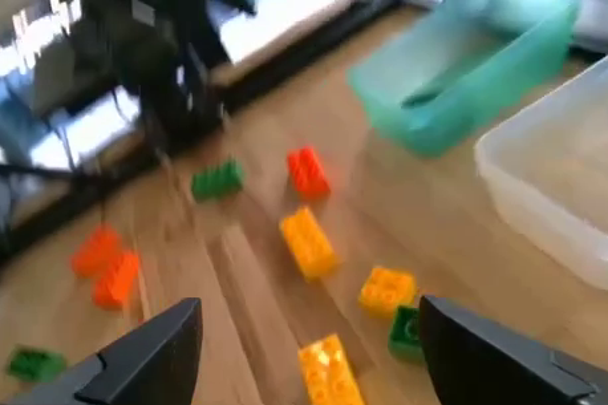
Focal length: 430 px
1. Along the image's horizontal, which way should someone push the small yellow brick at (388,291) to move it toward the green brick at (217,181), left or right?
Left.
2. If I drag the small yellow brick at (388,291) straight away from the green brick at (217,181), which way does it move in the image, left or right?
Right.
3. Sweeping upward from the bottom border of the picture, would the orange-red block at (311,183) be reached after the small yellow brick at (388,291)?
Yes.
